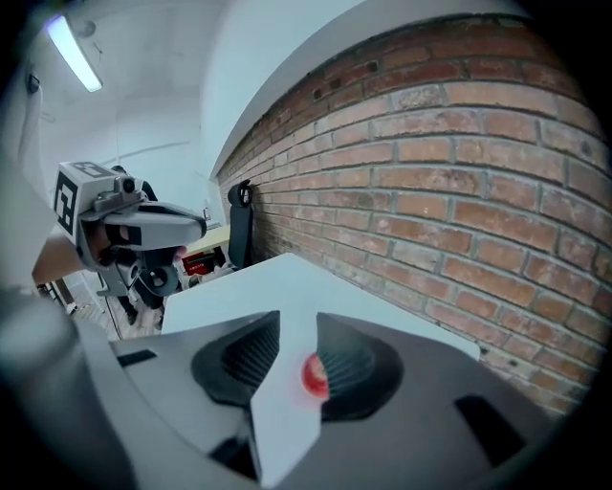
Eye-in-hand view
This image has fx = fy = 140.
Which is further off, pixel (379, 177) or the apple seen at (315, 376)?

Pixel (379, 177) is further.

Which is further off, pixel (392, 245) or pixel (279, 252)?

Pixel (279, 252) is further.

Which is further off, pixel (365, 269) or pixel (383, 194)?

Pixel (365, 269) is further.

